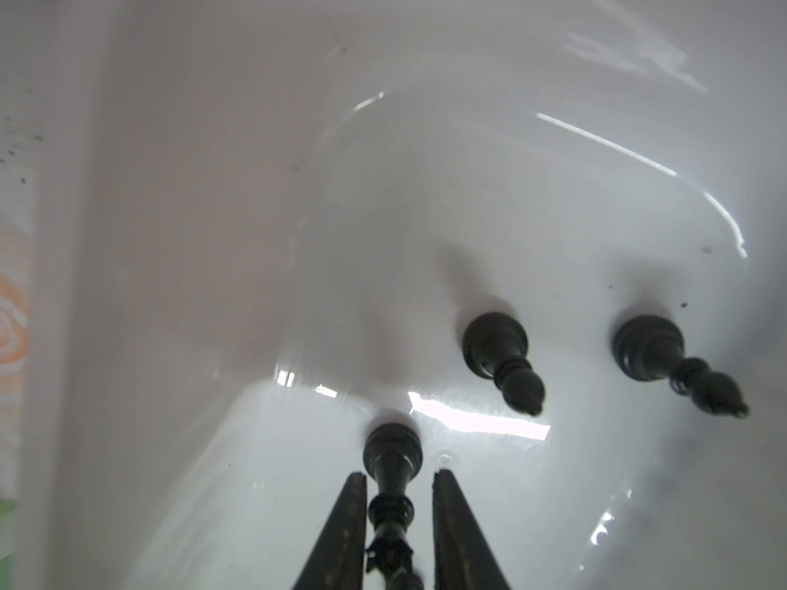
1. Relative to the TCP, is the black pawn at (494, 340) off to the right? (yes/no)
Yes.
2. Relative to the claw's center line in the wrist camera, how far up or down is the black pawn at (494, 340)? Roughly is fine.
Up: 30 mm.
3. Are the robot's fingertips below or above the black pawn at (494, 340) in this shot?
Below.
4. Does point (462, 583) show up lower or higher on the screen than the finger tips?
Lower.
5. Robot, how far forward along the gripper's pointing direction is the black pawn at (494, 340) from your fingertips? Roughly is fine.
About 24 mm.
